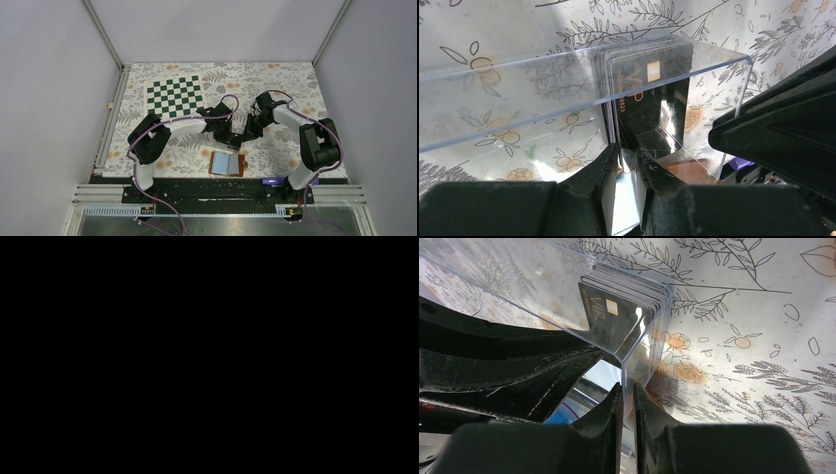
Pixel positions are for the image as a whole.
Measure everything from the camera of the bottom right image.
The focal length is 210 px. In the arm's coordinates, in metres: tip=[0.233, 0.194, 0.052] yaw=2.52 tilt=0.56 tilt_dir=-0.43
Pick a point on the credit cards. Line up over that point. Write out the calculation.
Credit cards: pixel (616, 319)
Where the gripper would land: (636, 372)
Error right in the picture: about -0.025 m
Error up in the picture: about 0.030 m
Picture right, in the arm's axes = (cos(yaw), sin(yaw)) = (cos(2.52), sin(2.52)) = (-0.813, 0.582)
Picture up, in the arm's axes = (-sin(yaw), cos(yaw)) = (-0.582, -0.813)
Move = error right * picture right + error up * picture up = -0.025 * (-0.813, 0.582) + 0.030 * (-0.582, -0.813) = (0.003, -0.039) m
Goal = tip + move = (0.233, 0.194) + (0.003, -0.039) = (0.236, 0.155) m
Distance to move = sqrt(0.003^2 + (-0.039)^2) = 0.039 m
Lined up before the move (within 0.02 m)? 0.039 >= 0.02, so no
